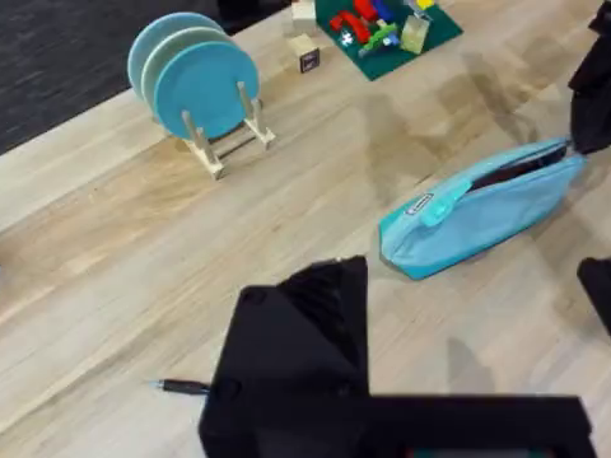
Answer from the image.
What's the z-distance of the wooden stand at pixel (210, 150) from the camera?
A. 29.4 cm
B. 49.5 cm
B

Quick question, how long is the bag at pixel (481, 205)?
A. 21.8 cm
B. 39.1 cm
A

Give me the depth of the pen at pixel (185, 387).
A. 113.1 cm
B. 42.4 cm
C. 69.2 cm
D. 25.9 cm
B

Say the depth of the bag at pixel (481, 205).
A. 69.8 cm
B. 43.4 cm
B

